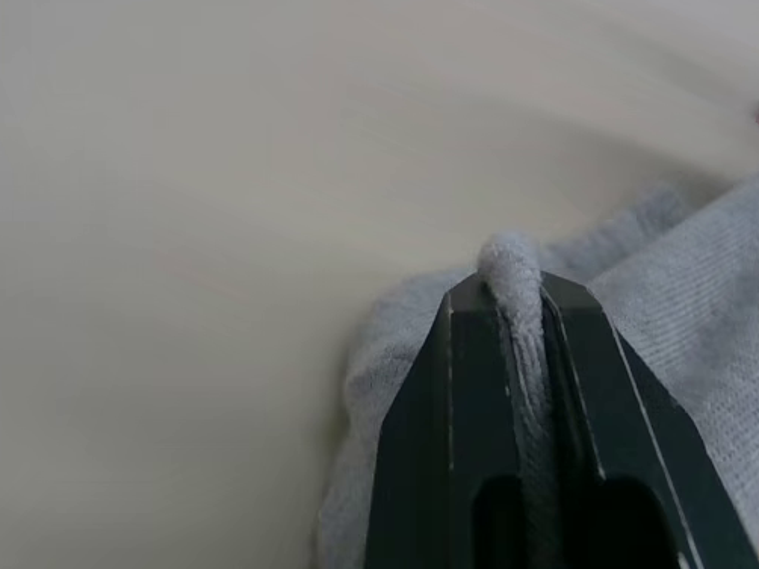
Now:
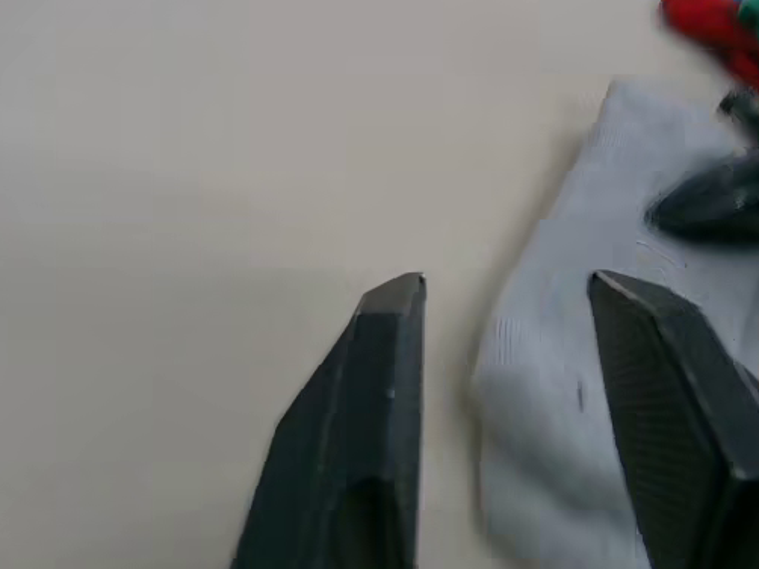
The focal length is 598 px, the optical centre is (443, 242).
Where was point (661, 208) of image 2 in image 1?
moved
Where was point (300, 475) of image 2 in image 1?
on the gripper
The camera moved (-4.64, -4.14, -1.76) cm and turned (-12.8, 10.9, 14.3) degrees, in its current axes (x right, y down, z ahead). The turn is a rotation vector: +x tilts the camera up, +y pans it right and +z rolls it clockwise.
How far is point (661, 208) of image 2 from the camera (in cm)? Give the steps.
Match in image 1: it moved, so can't triangulate
Depth by eye ≈ 21.0 cm
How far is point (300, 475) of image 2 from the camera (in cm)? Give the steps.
Match in image 1: it moves with the camera, so can't triangulate
Depth by eye ≈ 5.9 cm
